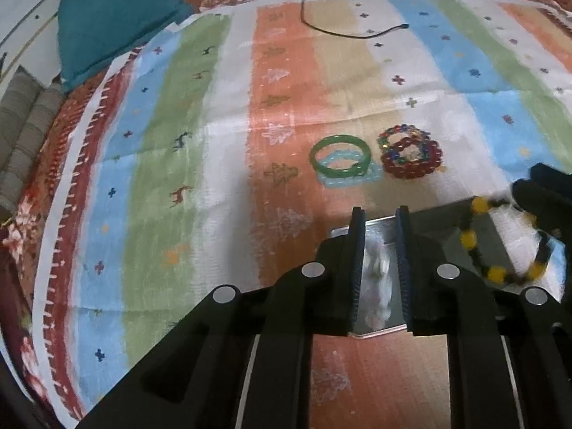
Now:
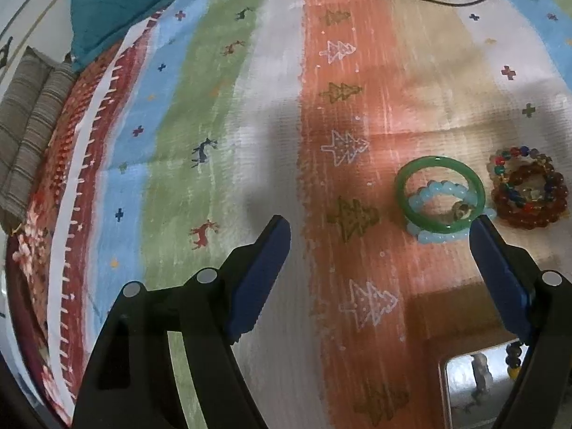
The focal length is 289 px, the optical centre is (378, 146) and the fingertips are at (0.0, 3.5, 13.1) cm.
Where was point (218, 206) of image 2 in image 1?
[191, 175]
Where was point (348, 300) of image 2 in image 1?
[276, 220]
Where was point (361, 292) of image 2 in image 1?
[285, 215]
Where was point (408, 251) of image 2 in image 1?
[318, 191]
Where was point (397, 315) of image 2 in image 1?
[310, 230]
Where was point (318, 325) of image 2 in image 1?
[255, 239]
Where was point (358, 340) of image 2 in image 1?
[282, 247]
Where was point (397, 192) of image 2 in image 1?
[311, 158]
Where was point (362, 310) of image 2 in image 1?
[285, 226]
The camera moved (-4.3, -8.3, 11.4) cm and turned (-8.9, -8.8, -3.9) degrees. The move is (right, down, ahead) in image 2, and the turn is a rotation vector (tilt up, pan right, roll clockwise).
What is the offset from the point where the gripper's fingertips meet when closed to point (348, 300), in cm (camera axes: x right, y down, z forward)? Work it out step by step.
Same point in image 1: (276, 220)
Lens distortion: too large to triangulate
Depth by eye ≈ 18.7 cm
Right of the camera ≈ -2.2 cm
Down from the camera ≈ 11.2 cm
From the fingertips = (right, down, depth) - fingertips = (-2.2, 11.2, 18.7) - (0.0, 3.5, 13.1) = (-2.2, 7.7, 5.6) cm
Between the fingers? no
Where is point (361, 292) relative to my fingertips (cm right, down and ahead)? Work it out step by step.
Same point in image 1: (285, 215)
Lens distortion: large, but it has little effect on this depth
With the camera's turn undone = (285, 215) rotated by (8.9, 8.8, 3.9) degrees = (331, 163)
Disparity in y = 163 - 292 = -129 px
Pixels from centre = 163 - 146 = 17 px
Depth = (focal length * move down - pixels from centre * move ahead) / disparity = (289 * (-8.3) - 17 * 11.4) / (-129) = (-2398.7 - 193.8) / (-129) = -2592.5 / (-129) = 20.1 cm
Right of the camera ≈ -1.3 cm
Down from the camera ≈ 11.2 cm
From the fingertips = (right, down, depth) - fingertips = (-1.3, 11.2, 20.1) - (0.0, 3.5, 13.1) = (-1.3, 7.7, 7.0) cm
Between the fingers? no
